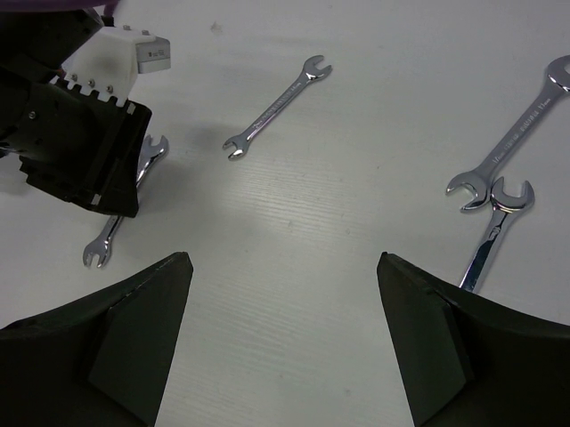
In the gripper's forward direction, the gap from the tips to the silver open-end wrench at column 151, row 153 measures 21.6 centimetres.
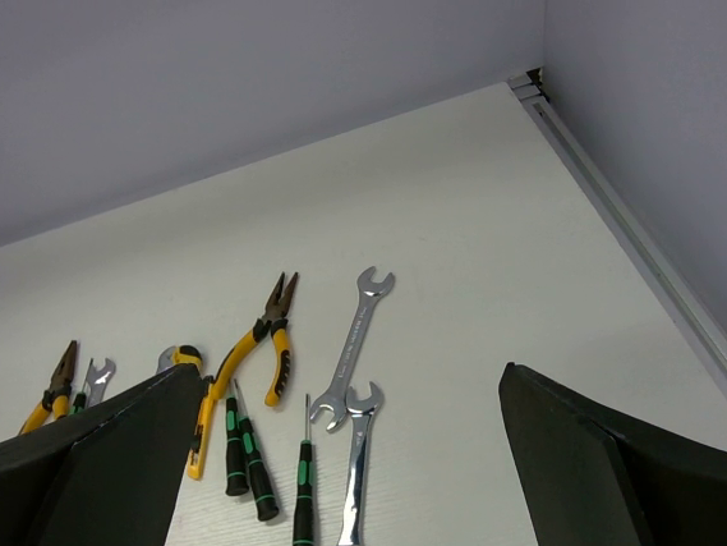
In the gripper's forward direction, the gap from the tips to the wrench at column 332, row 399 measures 15.2 centimetres.
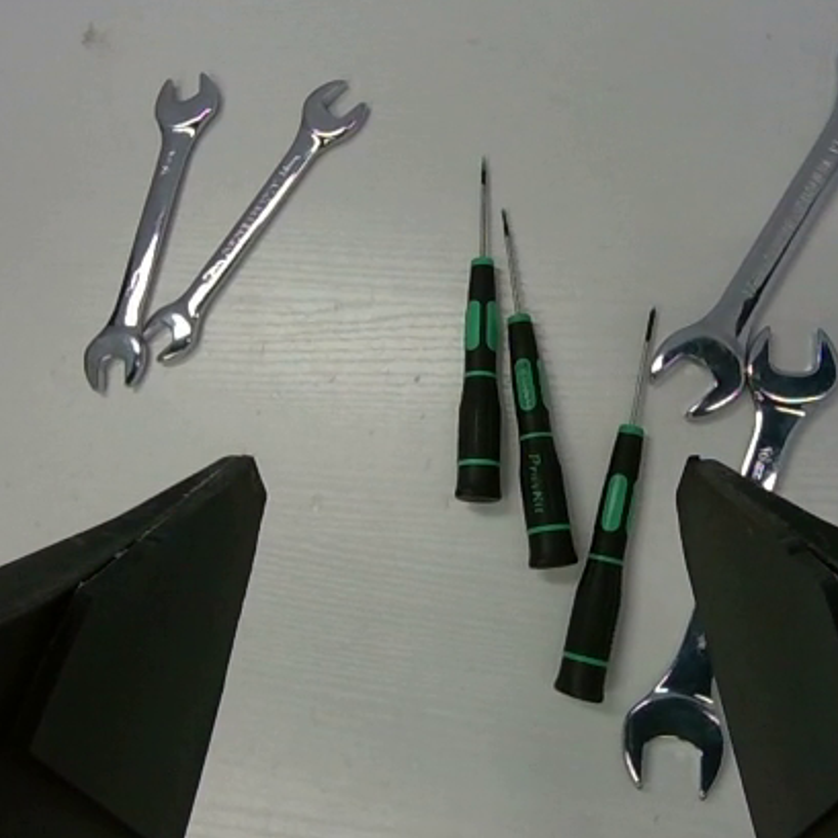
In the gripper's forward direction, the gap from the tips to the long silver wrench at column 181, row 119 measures 25.5 centimetres.
